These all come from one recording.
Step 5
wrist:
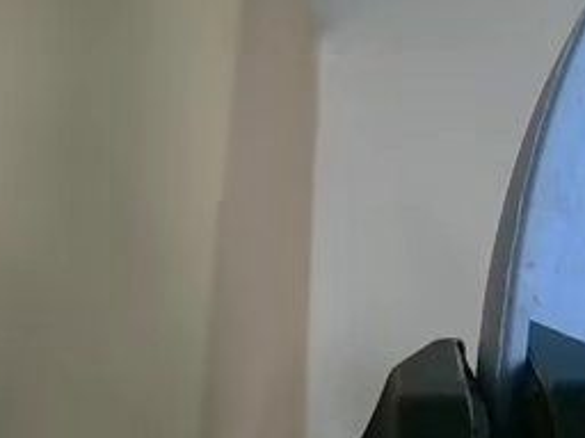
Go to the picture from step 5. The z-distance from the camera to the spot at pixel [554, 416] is 7.2 centimeters.
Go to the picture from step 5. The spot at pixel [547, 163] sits 9.2 centimeters from the camera.
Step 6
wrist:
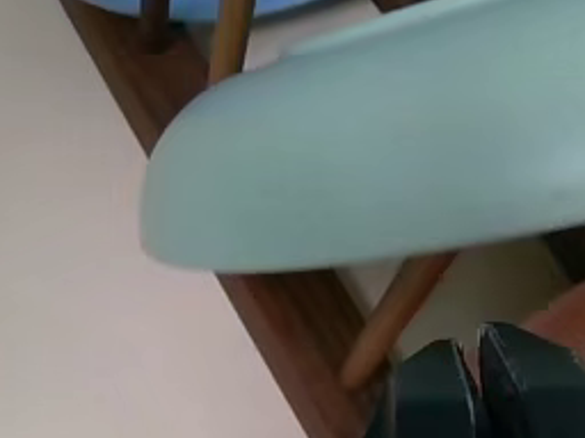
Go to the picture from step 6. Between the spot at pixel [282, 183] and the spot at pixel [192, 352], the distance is 13.6 centimeters.
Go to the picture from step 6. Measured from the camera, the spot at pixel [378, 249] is 11.3 centimeters away.
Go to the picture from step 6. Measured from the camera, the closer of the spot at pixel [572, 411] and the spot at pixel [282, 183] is the spot at pixel [572, 411].
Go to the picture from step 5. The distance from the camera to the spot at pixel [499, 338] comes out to 8.3 centimeters.
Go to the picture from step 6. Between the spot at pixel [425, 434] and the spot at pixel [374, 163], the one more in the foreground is the spot at pixel [425, 434].
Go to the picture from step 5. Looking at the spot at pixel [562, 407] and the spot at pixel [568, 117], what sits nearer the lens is the spot at pixel [562, 407].
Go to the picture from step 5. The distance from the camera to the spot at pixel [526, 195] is 9.0 centimeters.
